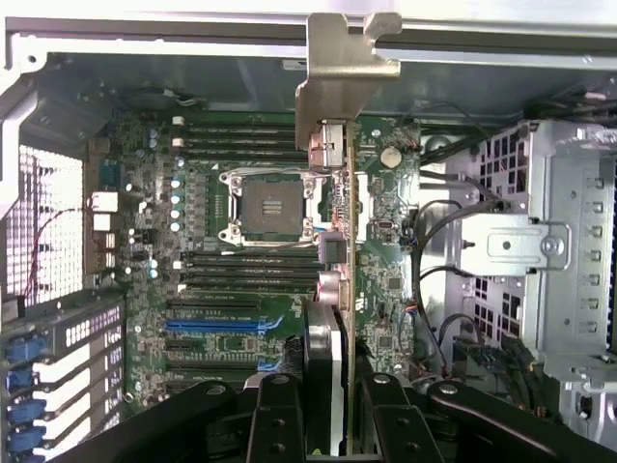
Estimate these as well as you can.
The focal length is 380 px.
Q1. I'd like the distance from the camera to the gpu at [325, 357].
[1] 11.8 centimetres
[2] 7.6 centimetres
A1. 1

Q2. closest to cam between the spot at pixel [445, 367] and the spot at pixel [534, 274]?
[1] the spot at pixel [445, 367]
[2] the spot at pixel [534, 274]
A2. 2

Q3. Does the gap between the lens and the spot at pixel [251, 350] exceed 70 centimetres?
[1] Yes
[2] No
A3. 2

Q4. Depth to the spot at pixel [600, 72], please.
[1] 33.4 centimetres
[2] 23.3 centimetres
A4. 2

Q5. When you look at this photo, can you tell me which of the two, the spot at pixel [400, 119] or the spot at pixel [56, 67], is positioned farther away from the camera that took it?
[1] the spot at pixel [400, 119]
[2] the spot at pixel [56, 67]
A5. 1

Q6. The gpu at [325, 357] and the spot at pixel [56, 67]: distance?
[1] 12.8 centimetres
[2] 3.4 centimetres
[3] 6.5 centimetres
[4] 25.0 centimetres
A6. 4

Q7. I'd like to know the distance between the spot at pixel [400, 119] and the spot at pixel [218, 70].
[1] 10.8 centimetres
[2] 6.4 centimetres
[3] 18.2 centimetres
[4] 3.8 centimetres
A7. 3

